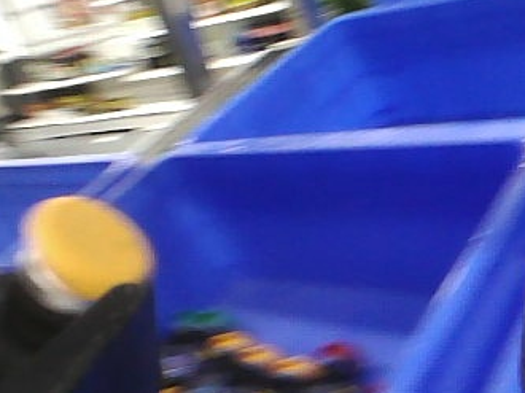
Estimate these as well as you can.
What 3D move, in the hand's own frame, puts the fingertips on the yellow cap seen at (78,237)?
75 millimeters left, 42 millimeters down, 104 millimeters forward
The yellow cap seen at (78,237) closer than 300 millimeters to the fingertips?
yes
